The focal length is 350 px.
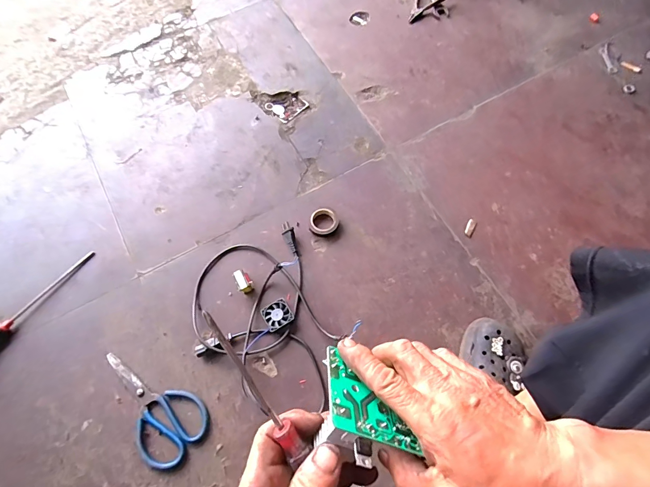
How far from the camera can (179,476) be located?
57.9cm

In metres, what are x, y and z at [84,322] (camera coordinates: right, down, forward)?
(-0.450, 0.147, 0.662)

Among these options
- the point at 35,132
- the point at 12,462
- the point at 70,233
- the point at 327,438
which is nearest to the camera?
the point at 327,438

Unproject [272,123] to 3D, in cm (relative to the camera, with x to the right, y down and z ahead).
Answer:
(-12.3, -28.1, 83.0)

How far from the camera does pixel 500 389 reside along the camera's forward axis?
0.25 m

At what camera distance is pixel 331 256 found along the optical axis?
0.72 meters

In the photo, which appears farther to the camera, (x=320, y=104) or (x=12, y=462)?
(x=320, y=104)

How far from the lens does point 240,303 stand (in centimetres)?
67.7

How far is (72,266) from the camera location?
28.48 inches

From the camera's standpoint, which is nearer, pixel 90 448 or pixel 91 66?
pixel 90 448

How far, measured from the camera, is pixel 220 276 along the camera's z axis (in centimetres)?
70.1

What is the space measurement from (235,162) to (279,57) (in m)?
0.32

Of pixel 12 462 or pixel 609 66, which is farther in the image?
pixel 609 66

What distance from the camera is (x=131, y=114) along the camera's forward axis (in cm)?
84.1

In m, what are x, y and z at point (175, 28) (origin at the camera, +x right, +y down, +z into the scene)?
(-0.401, -0.576, 0.947)

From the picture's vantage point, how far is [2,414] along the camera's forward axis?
2.027 feet

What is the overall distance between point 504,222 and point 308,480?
2.183 ft

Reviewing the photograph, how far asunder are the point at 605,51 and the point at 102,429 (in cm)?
137.9

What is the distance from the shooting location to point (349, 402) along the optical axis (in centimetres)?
24.2

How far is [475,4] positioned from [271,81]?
1.947 feet

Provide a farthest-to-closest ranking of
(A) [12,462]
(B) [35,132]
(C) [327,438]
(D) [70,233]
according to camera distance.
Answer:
(B) [35,132] > (D) [70,233] > (A) [12,462] > (C) [327,438]

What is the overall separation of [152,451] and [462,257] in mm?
657

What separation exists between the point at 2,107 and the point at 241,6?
652mm
